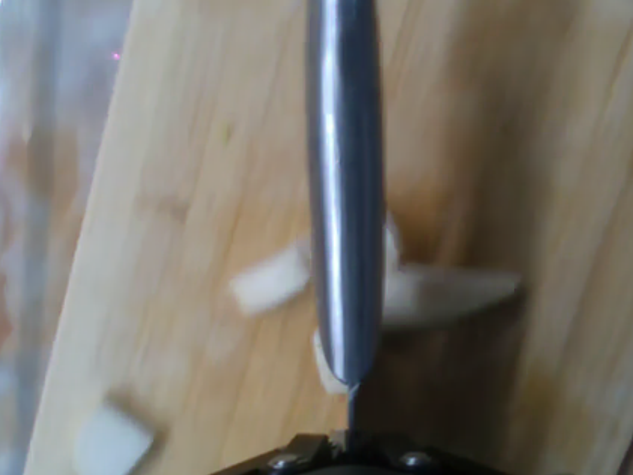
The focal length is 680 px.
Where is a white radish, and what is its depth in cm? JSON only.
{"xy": [115, 439], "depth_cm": 27.1}
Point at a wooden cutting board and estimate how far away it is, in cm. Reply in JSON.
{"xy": [576, 101], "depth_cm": 25.4}
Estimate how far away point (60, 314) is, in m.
0.273
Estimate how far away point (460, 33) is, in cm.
25.2
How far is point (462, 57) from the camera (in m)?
0.253
